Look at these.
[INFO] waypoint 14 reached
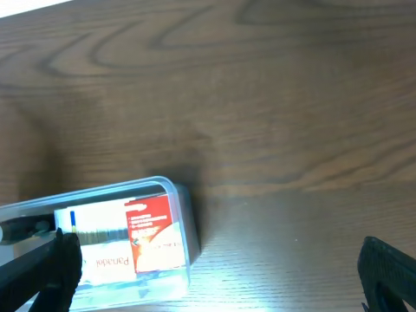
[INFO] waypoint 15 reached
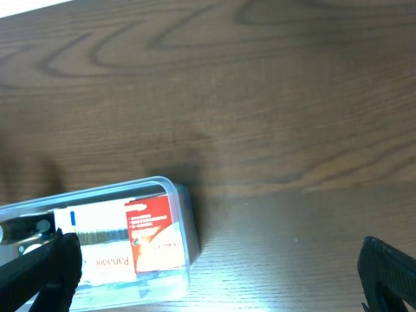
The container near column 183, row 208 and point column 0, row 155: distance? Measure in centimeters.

34.8 cm.

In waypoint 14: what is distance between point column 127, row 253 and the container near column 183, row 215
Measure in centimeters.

8.8 cm.

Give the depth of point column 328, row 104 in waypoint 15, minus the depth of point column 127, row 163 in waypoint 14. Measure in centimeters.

-5.9 cm.

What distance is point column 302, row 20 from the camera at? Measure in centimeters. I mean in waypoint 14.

38.3 cm.

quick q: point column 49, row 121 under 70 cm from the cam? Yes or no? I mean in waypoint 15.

Yes.

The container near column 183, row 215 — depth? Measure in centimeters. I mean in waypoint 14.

34.1 cm.

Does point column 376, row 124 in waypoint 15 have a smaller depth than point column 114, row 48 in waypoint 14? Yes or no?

Yes.

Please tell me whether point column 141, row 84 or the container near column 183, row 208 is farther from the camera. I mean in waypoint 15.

Point column 141, row 84.

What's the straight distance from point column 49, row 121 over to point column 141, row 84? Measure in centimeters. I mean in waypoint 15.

16.7 cm.

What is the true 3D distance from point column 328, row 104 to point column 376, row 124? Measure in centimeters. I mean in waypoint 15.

6.6 cm.

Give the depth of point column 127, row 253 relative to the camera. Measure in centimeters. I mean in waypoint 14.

35.7 cm.

